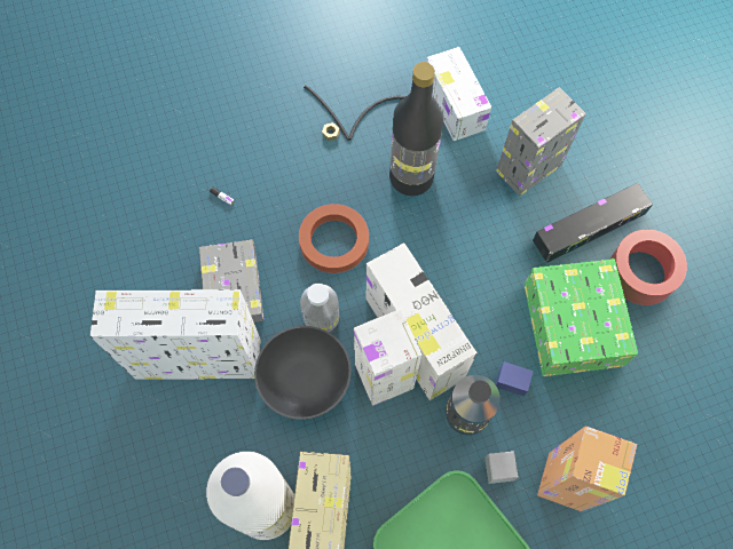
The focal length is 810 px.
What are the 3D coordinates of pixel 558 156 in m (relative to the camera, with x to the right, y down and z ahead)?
(0.317, -0.196, 1.329)

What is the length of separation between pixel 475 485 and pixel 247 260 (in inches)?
19.34

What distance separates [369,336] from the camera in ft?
3.535

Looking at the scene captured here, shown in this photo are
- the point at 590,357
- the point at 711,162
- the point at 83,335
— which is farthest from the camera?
the point at 711,162

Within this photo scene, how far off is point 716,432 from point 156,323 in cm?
84.5

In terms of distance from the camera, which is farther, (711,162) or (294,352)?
(711,162)

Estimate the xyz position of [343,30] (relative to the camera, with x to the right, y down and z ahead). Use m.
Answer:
(-0.043, -0.449, 1.492)

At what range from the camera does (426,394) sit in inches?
48.72

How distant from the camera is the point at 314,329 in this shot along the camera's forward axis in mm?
1230

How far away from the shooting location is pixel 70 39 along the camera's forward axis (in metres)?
1.479

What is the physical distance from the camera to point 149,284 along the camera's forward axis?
1.309 m

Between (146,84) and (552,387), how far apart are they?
870 millimetres

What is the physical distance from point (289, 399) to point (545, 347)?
397 millimetres

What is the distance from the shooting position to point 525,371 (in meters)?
1.225

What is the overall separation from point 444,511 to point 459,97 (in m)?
0.669

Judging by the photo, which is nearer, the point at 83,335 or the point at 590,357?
the point at 590,357

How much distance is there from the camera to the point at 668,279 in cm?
126.5

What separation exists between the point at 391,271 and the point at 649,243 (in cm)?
45.2

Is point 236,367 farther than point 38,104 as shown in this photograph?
No

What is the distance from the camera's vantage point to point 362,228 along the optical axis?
1321mm

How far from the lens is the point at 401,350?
1.071m

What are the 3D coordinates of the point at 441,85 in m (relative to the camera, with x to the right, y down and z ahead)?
(0.127, -0.320, 1.364)

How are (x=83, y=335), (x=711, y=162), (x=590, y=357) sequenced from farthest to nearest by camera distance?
(x=711, y=162) → (x=83, y=335) → (x=590, y=357)
